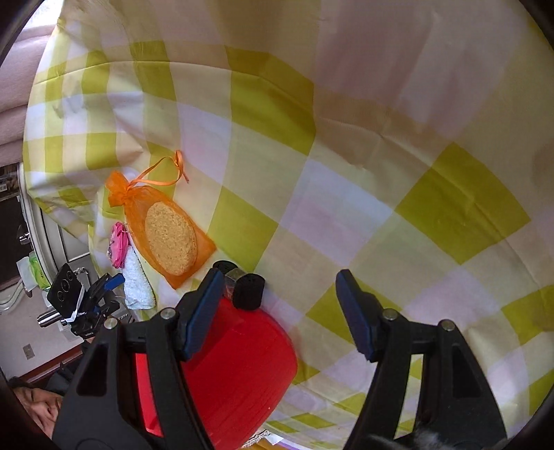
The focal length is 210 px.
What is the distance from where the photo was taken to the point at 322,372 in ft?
0.472

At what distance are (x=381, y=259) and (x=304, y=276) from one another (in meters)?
0.049

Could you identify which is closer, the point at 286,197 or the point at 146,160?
the point at 286,197

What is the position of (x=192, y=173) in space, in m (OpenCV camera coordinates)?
(-0.064, -0.031, 0.145)

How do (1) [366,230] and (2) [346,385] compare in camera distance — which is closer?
(1) [366,230]

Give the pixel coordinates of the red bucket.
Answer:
(239, 363)

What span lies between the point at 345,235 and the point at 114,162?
0.250 meters

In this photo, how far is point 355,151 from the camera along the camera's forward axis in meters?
0.091

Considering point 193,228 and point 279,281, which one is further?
point 193,228

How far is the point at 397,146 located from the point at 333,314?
0.107 m

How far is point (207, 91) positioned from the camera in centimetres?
10.4

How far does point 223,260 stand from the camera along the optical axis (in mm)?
157

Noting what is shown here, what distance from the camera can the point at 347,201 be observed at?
10.1 cm

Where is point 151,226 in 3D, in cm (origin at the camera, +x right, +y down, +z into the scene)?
(-12.2, 1.0, 17.7)

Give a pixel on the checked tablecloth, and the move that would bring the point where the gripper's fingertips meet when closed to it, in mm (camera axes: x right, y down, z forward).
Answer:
[346, 173], offset (31, -57, -32)

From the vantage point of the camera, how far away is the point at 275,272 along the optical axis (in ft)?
0.451

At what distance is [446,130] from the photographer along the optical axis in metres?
0.063

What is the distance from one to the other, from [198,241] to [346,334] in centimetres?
13.3

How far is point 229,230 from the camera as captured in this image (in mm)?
144
